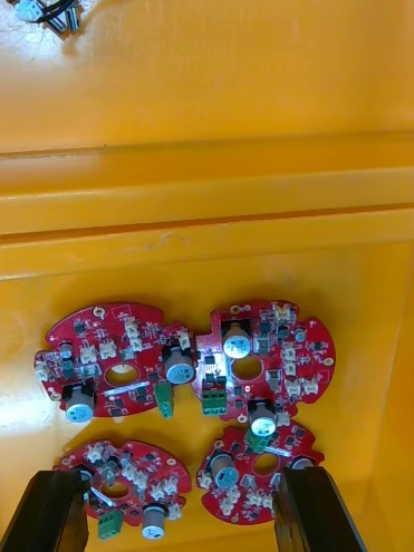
Estimate the camera's range to the surface at (281, 196). Use inches.
6.7
Please report the distance between the lens and the surface at (203, 473). Use inches.
11.7
Find which of the surface at (193, 157) and the surface at (144, 476) lies farther from the camera.
surface at (144, 476)
Which is nearer in depth, the surface at (78, 78) or the surface at (54, 443)?
surface at (78, 78)
What is the direct line distance between the surface at (193, 157) and the surface at (144, 476)? Use inches.
8.3
Work out how far the surface at (3, 488) is from the camera's viewpoint. Use inches.
11.5
how far is it the surface at (203, 473) to the surface at (54, 443)
Use inches.
4.0
